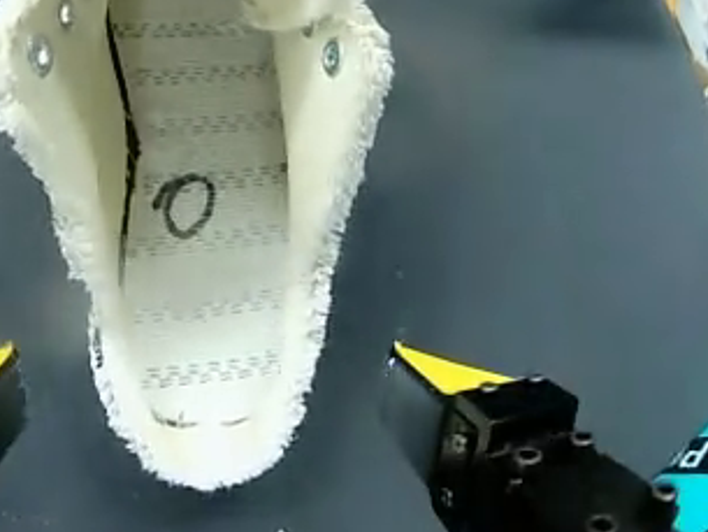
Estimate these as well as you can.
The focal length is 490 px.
Checking the point at [347, 182] against the point at [263, 249], the farther from the camera turns out to be the point at [263, 249].
The point at [186, 279] sits 0.170m from the camera.
The point at [70, 298] has a depth from the camera of 0.163m.
